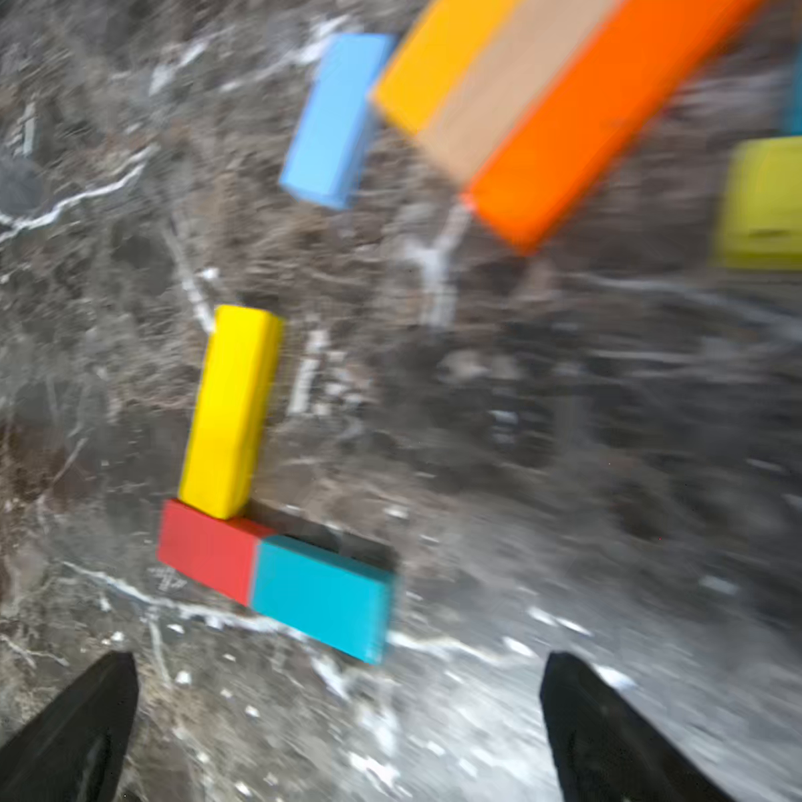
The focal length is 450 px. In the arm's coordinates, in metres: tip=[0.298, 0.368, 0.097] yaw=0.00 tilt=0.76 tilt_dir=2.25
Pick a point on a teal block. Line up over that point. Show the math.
Teal block: at (326, 594)
Where the gripper would land: (454, 580)
Gap right in the picture ≈ -0.046 m
Gap up in the picture ≈ -0.007 m
Picture right, in the arm's axes = (cos(yaw), sin(yaw)) = (cos(0.00), sin(0.00)) = (1.000, 0.000)
Picture up, in the arm's axes = (-sin(yaw), cos(yaw)) = (0.000, 1.000)
Move = gap right × picture right + gap up × picture up = -0.046 × (1.000, 0.000) + (-0.007) × (0.000, 1.000) = (-0.046, -0.007) m
New position = tip + move = (0.298, 0.368) + (-0.046, -0.007) = (0.252, 0.361) m
Length of the move = √((-0.046)² + (-0.007)²) = 0.047 m
Lined up already (within 0.02 m)? 0.047 ≥ 0.02, so no
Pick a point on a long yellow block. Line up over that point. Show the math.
Long yellow block: at (242, 357)
Where the gripper would land: (454, 580)
Gap right in the picture ≈ -0.090 m
Gap up in the picture ≈ 0.084 m
Picture right, in the arm's axes = (cos(yaw), sin(yaw)) = (cos(0.00), sin(0.00)) = (1.000, 0.000)
Picture up, in the arm's axes = (-sin(yaw), cos(yaw)) = (0.000, 1.000)
Move = gap right × picture right + gap up × picture up = -0.090 × (1.000, 0.000) + 0.084 × (0.000, 1.000) = (-0.090, 0.084) m
New position = tip + move = (0.298, 0.368) + (-0.090, 0.084) = (0.208, 0.452) m
Length of the move = √((-0.090)² + 0.084²) = 0.123 m
Lined up already (within 0.02 m)? 0.123 ≥ 0.02, so no
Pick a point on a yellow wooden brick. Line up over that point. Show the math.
Yellow wooden brick: at (397, 93)
Where the gripper would land: (454, 580)
Gap right in the picture ≈ -0.012 m
Gap up in the picture ≈ 0.172 m
Picture right, in the arm's axes = (cos(yaw), sin(yaw)) = (cos(0.00), sin(0.00)) = (1.000, 0.000)
Picture up, in the arm's axes = (-sin(yaw), cos(yaw)) = (0.000, 1.000)
Move = gap right × picture right + gap up × picture up = -0.012 × (1.000, 0.000) + 0.172 × (0.000, 1.000) = (-0.012, 0.172) m
New position = tip + move = (0.298, 0.368) + (-0.012, 0.172) = (0.286, 0.540) m
Length of the move = √((-0.012)² + 0.172²) = 0.172 m
Lined up already (within 0.02 m)? 0.172 ≥ 0.02, so no
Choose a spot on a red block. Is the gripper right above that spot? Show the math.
Red block: at (206, 547)
Where the gripper would land: (454, 580)
Gap right in the picture ≈ -0.111 m
Gap up in the picture ≈ 0.004 m
Picture right, in the arm's axes = (cos(yaw), sin(yaw)) = (cos(0.00), sin(0.00)) = (1.000, 0.000)
Picture up, in the arm's axes = (-sin(yaw), cos(yaw)) = (0.000, 1.000)
Move = gap right × picture right + gap up × picture up = -0.111 × (1.000, 0.000) + 0.004 × (0.000, 1.000) = (-0.111, 0.004) m
New position = tip + move = (0.298, 0.368) + (-0.111, 0.004) = (0.187, 0.372) m
Length of the move = √((-0.111)² + 0.004²) = 0.111 m
Lined up (within 0.02 m)? 0.111 ≥ 0.02, so no
